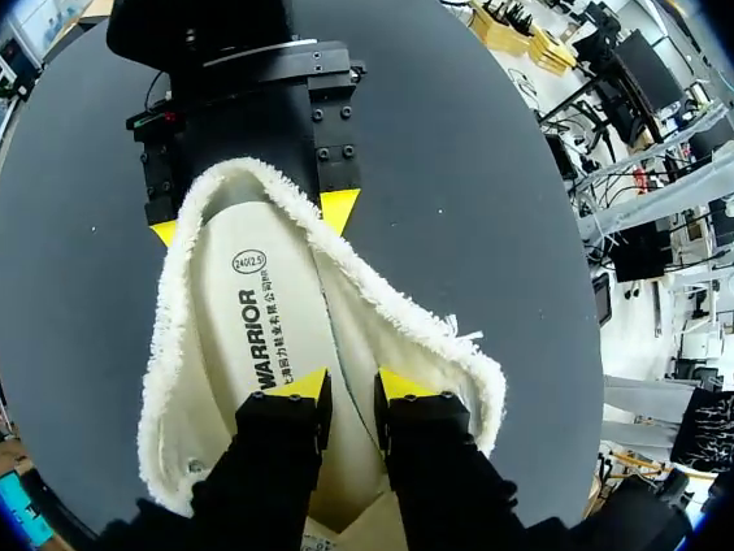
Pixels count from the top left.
The insole at column 250, row 309 is how far from the camera in centimetres? -> 11.9 centimeters
The surface at column 207, row 348 is how far from the camera in centimetres? -> 10.5 centimeters
The surface at column 202, row 157 is how far from the camera in centimetres? -> 14.8 centimeters
The surface at column 467, row 273 is how far from the camera in centimetres? -> 17.8 centimeters
